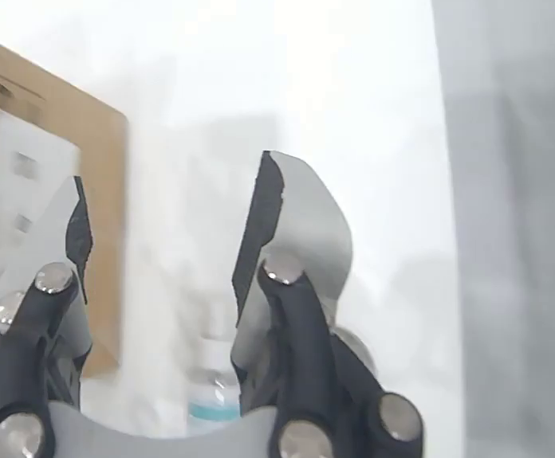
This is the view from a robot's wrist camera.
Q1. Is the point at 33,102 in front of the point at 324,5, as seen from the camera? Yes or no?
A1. yes

